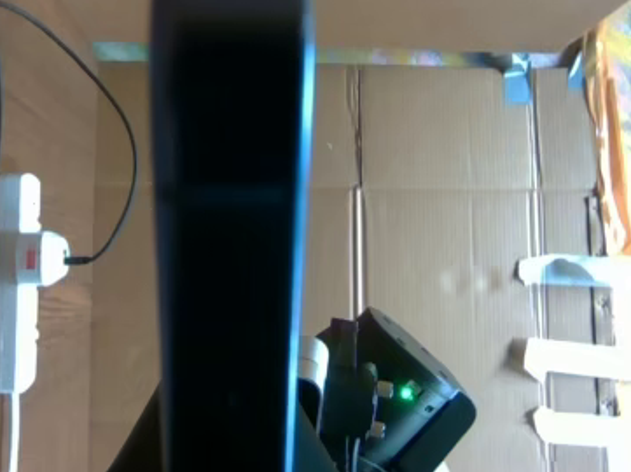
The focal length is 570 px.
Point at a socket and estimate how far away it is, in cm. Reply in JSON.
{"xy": [16, 285], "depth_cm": 52.5}
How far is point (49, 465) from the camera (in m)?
0.70
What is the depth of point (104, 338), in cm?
93.8
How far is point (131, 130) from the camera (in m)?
0.96
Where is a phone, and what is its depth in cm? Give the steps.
Pixel: (233, 173)
Edge pixels: (156, 212), (305, 212)
Size in the image = 305 - 156 = 149 px
True size: about 1.4 cm
Distance from the camera = focal length * true size / size in the image = 570 * 1.4 / 149 = 5.4 cm
